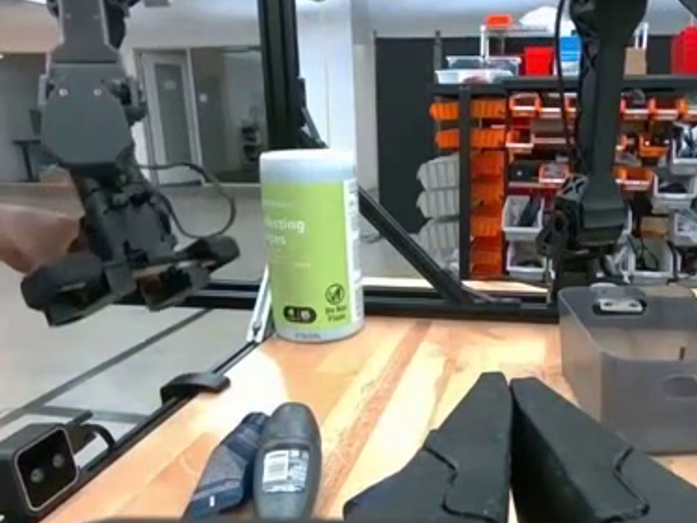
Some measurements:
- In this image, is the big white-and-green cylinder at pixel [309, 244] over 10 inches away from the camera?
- yes
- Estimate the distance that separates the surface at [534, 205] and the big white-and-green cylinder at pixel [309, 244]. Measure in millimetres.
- 1795 millimetres
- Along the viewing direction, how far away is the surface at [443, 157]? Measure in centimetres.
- 263.1 centimetres
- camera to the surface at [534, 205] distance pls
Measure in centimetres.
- 228.8 centimetres
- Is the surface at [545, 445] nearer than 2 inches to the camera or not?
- no
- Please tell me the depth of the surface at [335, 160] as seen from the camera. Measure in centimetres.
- 67.2 centimetres
